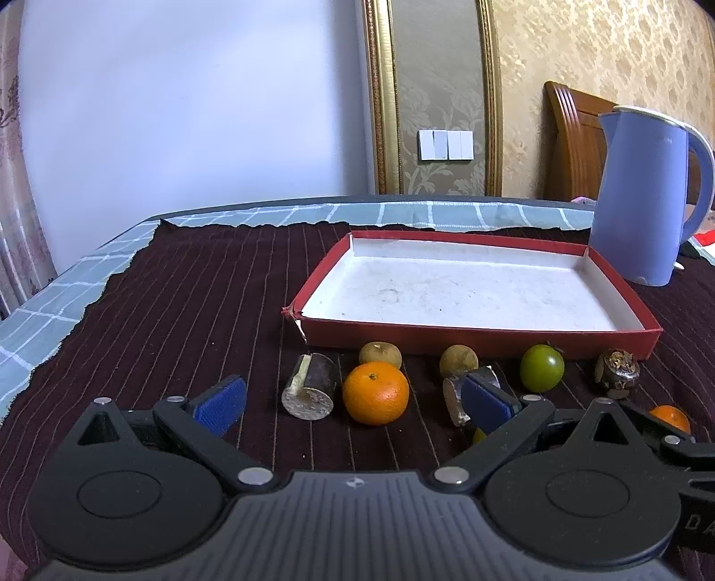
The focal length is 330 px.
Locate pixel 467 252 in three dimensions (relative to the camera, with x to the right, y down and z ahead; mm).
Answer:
(138, -54, 391)

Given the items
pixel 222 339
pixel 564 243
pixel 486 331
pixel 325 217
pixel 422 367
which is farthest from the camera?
pixel 325 217

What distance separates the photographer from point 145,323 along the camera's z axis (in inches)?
12.86

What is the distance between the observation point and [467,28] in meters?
0.72

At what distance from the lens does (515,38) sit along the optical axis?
2.534ft

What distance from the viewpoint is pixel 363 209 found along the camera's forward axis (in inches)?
24.49

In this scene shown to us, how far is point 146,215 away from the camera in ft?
3.09

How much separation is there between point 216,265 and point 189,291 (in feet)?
0.24

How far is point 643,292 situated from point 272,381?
441mm

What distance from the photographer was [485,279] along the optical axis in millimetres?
353

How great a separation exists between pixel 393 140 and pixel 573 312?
0.72 meters

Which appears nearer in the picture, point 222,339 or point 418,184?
point 222,339

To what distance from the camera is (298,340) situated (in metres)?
0.29

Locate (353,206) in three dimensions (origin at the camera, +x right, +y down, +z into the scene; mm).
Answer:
(-3, -176, 641)

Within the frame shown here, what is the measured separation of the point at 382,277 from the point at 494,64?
879mm

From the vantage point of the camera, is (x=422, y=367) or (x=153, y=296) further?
(x=153, y=296)

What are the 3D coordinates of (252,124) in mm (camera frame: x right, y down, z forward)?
(-305, -514, 871)

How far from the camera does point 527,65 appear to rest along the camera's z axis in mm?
822

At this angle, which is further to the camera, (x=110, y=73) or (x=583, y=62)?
(x=583, y=62)

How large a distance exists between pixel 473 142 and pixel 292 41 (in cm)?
61.9

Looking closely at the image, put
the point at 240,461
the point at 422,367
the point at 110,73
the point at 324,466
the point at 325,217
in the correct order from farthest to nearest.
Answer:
the point at 110,73
the point at 325,217
the point at 422,367
the point at 324,466
the point at 240,461

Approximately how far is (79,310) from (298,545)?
514mm

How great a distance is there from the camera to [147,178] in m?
0.89
